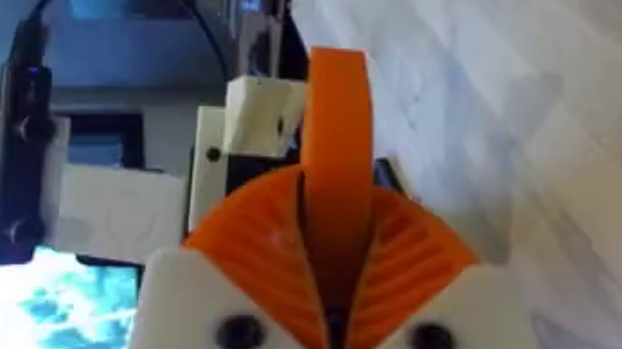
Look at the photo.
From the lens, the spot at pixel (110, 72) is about 3144 millimetres away.
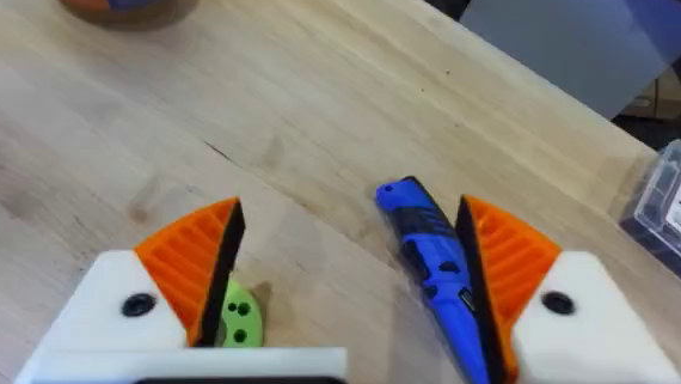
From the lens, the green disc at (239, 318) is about 327 millimetres away.
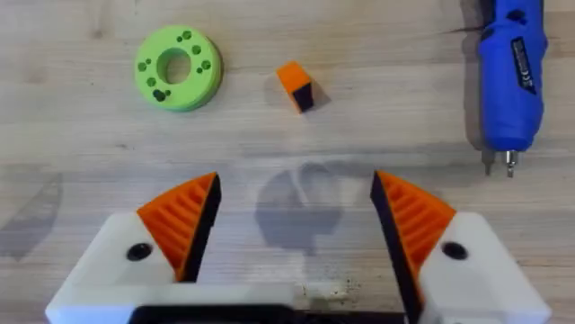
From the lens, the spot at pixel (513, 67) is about 285 millimetres away.
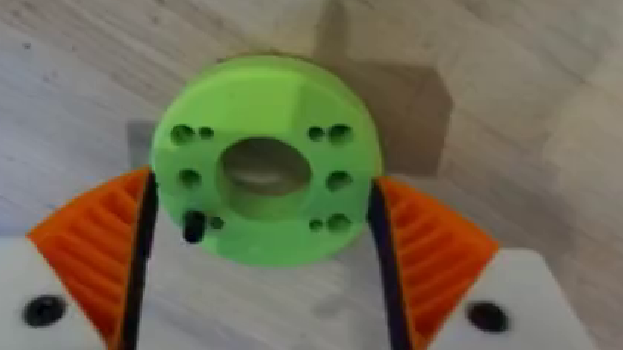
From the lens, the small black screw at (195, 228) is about 206 millimetres away.
